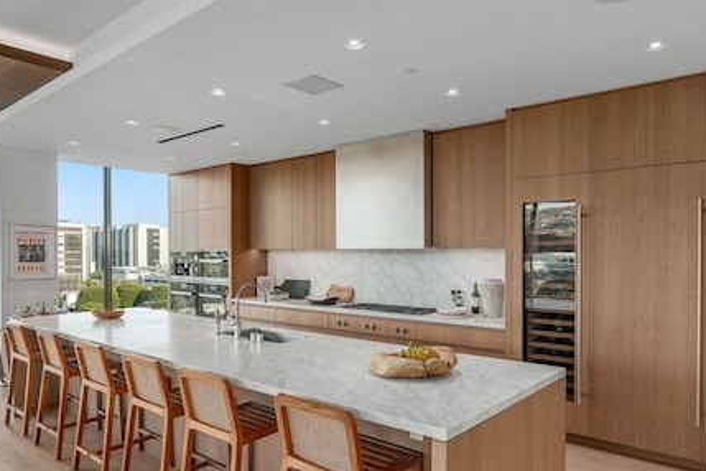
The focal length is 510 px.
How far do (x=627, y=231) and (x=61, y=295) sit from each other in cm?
601

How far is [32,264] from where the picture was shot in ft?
18.8

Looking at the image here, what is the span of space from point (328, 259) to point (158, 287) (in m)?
2.86

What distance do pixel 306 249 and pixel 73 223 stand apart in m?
3.01

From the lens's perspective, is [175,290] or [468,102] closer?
[468,102]

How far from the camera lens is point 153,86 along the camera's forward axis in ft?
11.7

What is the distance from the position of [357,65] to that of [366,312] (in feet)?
8.31

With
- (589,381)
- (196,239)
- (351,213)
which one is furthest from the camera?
(196,239)

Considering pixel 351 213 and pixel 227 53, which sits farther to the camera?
pixel 351 213

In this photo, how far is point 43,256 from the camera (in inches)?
230

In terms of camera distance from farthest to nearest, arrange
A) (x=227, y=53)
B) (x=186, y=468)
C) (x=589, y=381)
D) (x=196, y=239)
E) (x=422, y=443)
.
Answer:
(x=196, y=239) > (x=589, y=381) > (x=227, y=53) > (x=186, y=468) > (x=422, y=443)

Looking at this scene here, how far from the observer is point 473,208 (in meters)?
4.57

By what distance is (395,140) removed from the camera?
197 inches

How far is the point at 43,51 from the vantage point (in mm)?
3972

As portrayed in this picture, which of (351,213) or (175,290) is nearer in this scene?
(351,213)

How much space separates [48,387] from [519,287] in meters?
4.03

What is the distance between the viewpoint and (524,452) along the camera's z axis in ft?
6.62

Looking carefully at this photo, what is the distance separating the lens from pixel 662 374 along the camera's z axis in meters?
3.24

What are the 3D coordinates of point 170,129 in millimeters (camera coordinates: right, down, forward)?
(-1655, -958, 4787)

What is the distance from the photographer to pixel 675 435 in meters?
3.18

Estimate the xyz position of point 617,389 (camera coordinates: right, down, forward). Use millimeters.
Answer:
(1814, 1054, 3414)

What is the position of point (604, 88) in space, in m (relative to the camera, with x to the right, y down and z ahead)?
(1.70, -0.99, 3.45)

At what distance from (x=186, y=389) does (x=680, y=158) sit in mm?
3207
